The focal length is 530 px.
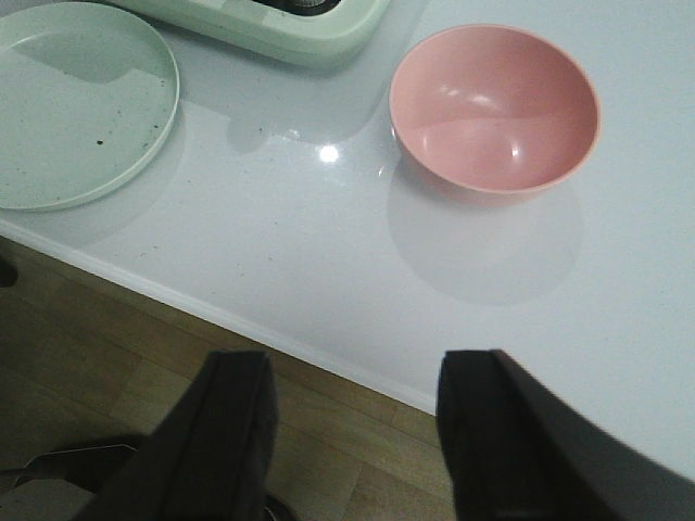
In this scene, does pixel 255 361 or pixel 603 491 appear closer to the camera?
pixel 603 491

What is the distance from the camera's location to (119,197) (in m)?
0.376

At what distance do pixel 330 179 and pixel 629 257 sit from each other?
211 millimetres

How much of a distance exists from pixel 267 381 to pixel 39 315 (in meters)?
1.264

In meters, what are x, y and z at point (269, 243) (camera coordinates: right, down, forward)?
(-0.051, -0.003, 0.365)

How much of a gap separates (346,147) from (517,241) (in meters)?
0.140

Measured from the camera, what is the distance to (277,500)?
101.1cm

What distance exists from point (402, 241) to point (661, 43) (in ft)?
0.945

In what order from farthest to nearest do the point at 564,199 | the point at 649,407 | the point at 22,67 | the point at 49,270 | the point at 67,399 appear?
1. the point at 49,270
2. the point at 67,399
3. the point at 22,67
4. the point at 564,199
5. the point at 649,407

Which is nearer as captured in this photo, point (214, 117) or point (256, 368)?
point (256, 368)

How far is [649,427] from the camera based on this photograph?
1.042 feet

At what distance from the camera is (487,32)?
0.366 m

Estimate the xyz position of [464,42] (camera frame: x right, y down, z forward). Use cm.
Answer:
(8.2, -14.0, 36.8)

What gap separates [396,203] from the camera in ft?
1.247

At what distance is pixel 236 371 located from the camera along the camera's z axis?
0.104 metres

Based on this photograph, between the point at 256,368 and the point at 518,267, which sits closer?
the point at 256,368

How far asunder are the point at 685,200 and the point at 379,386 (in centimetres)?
25.6

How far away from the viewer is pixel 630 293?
0.353 m

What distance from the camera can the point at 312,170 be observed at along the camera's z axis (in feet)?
1.280

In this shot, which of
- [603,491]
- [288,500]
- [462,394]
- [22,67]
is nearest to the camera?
[603,491]

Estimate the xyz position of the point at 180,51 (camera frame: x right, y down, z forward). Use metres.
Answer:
(-0.131, -0.157, 0.431)

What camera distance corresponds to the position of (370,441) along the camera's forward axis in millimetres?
1060

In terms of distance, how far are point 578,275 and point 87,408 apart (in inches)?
41.66
